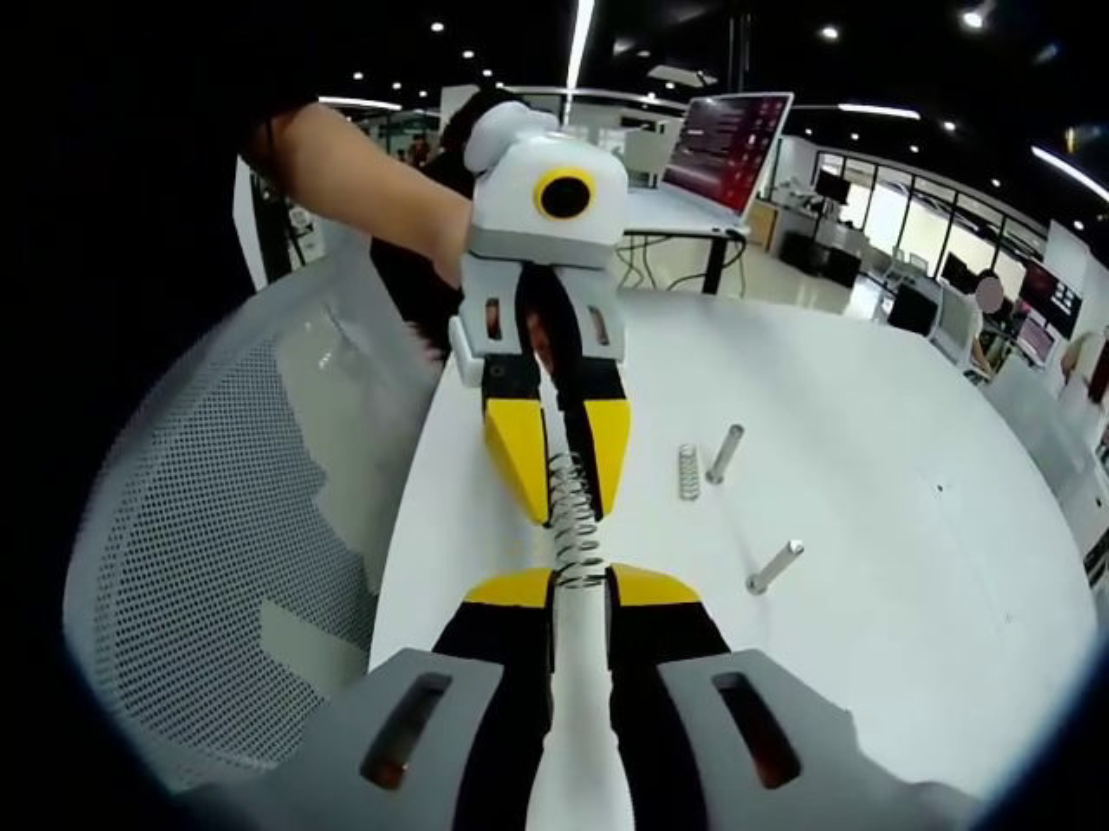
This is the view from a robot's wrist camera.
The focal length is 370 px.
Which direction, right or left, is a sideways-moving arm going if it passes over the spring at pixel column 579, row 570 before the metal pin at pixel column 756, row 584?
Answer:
Right
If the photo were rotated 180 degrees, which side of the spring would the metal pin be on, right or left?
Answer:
Left
